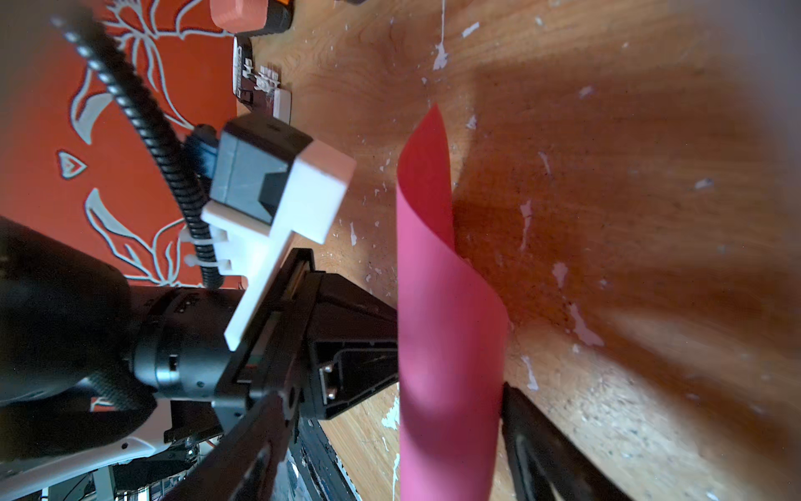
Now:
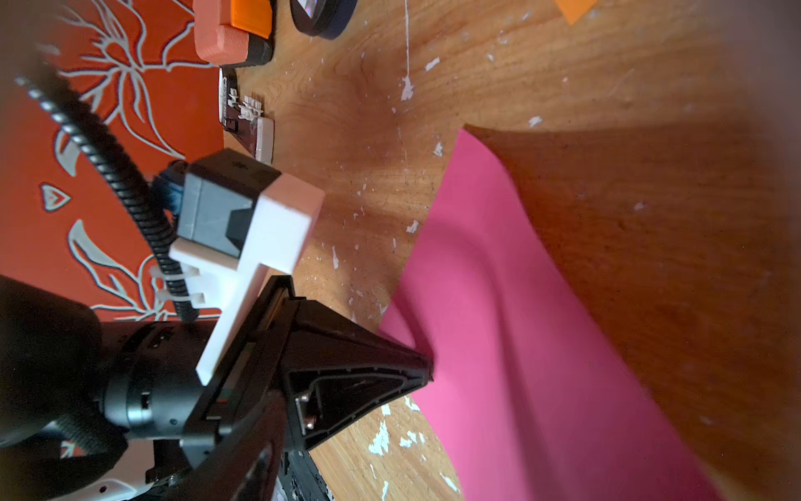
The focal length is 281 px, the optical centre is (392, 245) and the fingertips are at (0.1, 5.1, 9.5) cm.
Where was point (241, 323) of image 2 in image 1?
[267, 292]
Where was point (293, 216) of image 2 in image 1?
[329, 182]
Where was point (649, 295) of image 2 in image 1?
[704, 279]
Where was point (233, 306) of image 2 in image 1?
[262, 273]
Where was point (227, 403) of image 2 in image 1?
[257, 368]
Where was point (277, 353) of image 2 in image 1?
[303, 323]
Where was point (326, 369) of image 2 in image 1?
[351, 341]
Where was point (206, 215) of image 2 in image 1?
[240, 177]
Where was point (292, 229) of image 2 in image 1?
[327, 195]
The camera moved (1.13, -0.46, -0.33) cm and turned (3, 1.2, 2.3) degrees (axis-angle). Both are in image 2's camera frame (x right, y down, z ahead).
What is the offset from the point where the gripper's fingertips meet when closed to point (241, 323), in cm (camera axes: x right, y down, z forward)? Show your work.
In image 1: (267, 292)
Lens distortion: small
Corrected for the turn = (267, 292) rotated by (-3, -1.2, -2.3) degrees = (261, 313)
Disparity in x = 261 - 241 = 20 px
Pixels from centre = 261 - 392 = -131 px
Depth = (focal length · move right - pixels from centre · move ahead) / disparity = (281 · 1.13 - (-131) · (-0.33)) / 20 = (317.53 - 43.23) / 20 = 274.3 / 20 = 13.7 cm
Right of the camera ≈ -7.3 cm
Down from the camera ≈ 3.6 cm
From the fingertips = (right, down, depth) - fingertips = (-7.3, 3.6, 13.7) - (0.1, 5.1, 9.5) = (-7.4, -1.5, 4.2) cm
If I closed now, would that point be between the fingertips? no
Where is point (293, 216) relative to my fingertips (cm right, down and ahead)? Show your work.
In image 1: (329, 182)
Lens distortion: small
Corrected for the turn = (329, 182) rotated by (-3, -1.2, -2.3) degrees = (321, 200)
Disparity in x = 321 - 293 = 28 px
Pixels from centre = 321 - 392 = -71 px
Depth = (focal length · move right - pixels from centre · move ahead) / disparity = (281 · 1.13 - (-71) · (-0.33)) / 28 = (317.53 - 23.43) / 28 = 294.1 / 28 = 10.5 cm
Right of the camera = (x - centre x) · depth / focal length = (293 - 392) · 10.5 / 281 = -3.7 cm
Down from the camera = (y - centre y) · depth / focal length = (216 - 245) · 10.5 / 281 = -1.1 cm
From the fingertips = (right, down, depth) - fingertips = (-3.7, -1.1, 10.5) - (0.1, 5.1, 9.5) = (-3.8, -6.2, 1.0) cm
If I closed now, would that point be between the fingertips? no
